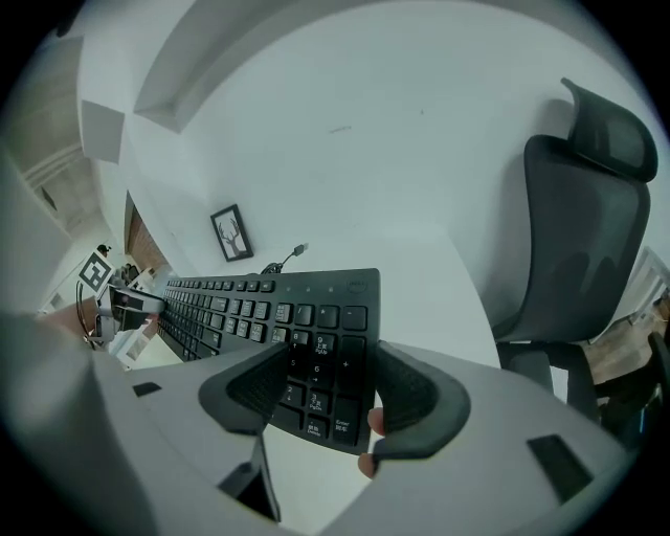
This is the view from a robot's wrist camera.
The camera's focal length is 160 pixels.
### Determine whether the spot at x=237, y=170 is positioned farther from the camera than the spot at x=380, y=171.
Yes.

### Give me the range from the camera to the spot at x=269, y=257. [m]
Roughly 0.514 meters.

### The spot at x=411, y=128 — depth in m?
Roughly 0.252 meters.

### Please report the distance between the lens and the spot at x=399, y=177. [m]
Roughly 0.325 meters.

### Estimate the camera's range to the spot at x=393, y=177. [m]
Roughly 0.329 meters.

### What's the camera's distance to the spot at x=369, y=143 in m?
Roughly 0.298 meters.

